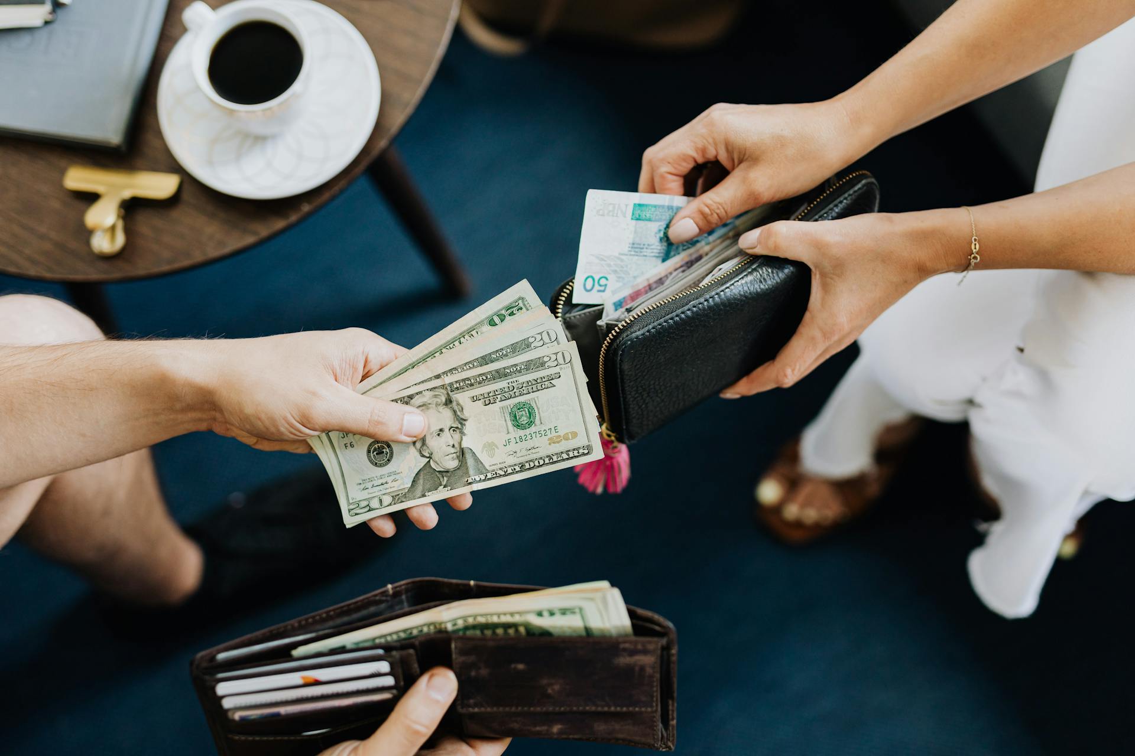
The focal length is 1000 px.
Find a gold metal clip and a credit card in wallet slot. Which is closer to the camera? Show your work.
Gold metal clip: at (114, 198), depth: about 62.9 cm
Credit card in wallet slot: at (302, 678), depth: about 54.4 cm
Depths: 54.4 < 62.9
Closer: credit card in wallet slot
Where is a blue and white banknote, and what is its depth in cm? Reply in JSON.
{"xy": [626, 240], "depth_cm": 59.9}
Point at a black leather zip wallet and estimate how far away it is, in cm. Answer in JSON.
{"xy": [701, 324], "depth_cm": 55.2}
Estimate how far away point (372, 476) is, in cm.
61.5
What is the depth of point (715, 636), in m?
0.855
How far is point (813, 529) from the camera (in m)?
0.866
